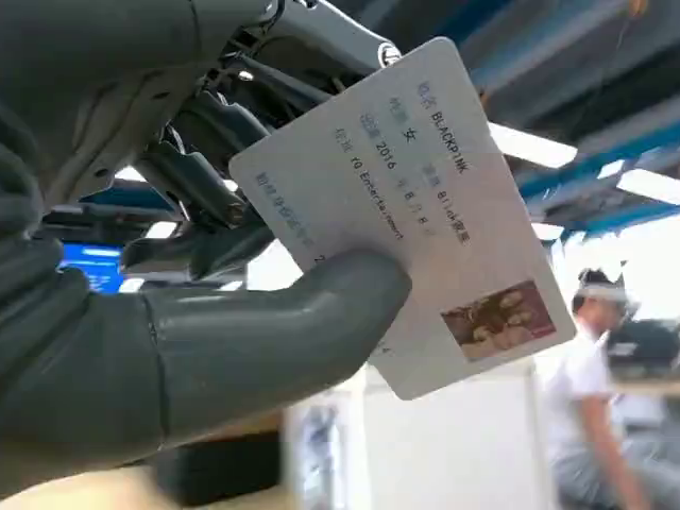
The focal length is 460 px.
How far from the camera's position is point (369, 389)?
348mm

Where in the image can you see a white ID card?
(419, 203)

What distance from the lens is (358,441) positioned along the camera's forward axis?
334 millimetres

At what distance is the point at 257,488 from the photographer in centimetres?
91.1

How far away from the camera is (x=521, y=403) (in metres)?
0.417

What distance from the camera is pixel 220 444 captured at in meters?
0.905

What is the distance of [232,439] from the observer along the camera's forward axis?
917 millimetres
